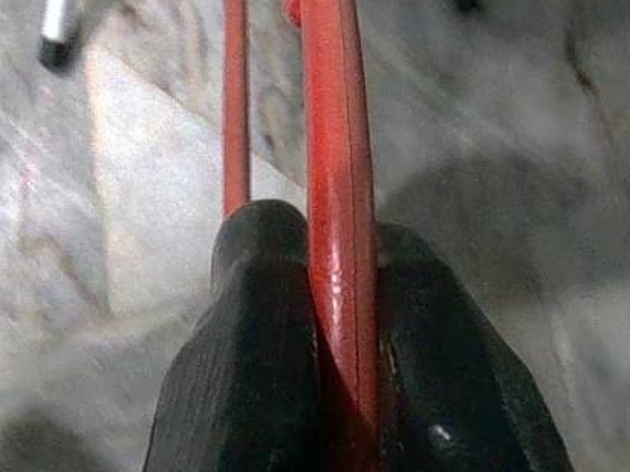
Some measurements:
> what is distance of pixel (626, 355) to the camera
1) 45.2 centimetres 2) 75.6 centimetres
2
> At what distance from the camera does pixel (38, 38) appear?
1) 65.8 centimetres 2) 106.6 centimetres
1
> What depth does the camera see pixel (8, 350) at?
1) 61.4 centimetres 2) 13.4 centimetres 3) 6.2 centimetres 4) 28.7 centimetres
1
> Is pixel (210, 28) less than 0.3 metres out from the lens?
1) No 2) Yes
1
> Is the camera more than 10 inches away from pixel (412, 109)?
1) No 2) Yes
2
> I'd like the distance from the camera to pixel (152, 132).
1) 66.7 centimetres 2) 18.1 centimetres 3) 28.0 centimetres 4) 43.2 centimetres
1
